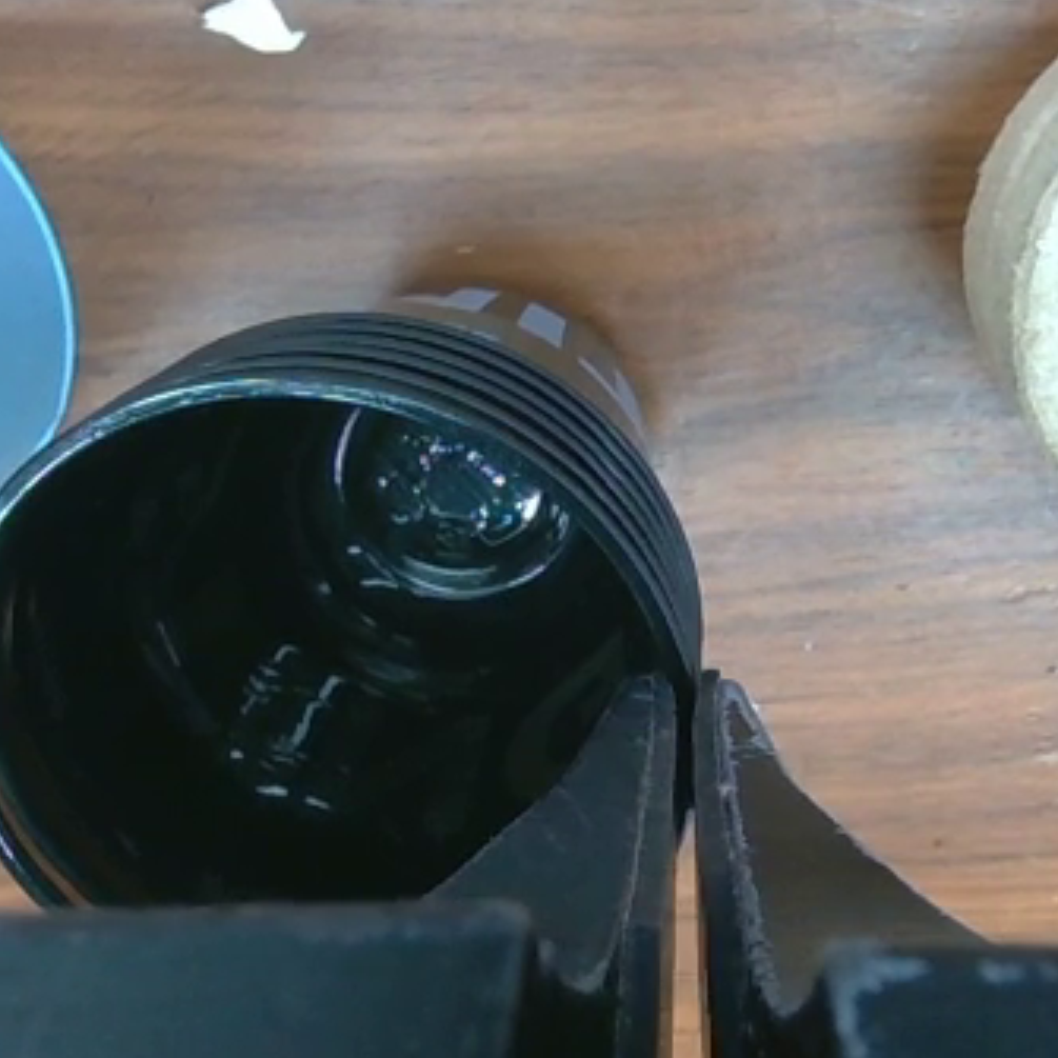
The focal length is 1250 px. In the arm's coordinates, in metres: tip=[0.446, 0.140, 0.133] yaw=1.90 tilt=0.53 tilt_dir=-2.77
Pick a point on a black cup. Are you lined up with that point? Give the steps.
Black cup: at (304, 614)
Spot straight below the gripper: (706, 442)
Gap right in the picture ≈ -0.064 m
Gap up in the picture ≈ -0.012 m
Picture right, in the arm's axes = (cos(yaw), sin(yaw)) = (cos(1.90), sin(1.90)) = (-0.323, 0.946)
Picture up, in the arm's axes = (-sin(yaw), cos(yaw)) = (-0.946, -0.323)
Move = gap right × picture right + gap up × picture up = -0.064 × (-0.323, 0.946) + (-0.012) × (-0.946, -0.323) = (0.032, -0.057) m
Goal = tip + move = (0.446, 0.140) + (0.032, -0.057) = (0.478, 0.083) m
Distance to move = √(0.032² + (-0.057)²) = 0.065 m
Lined up (within 0.02 m)? 0.065 ≥ 0.02, so no
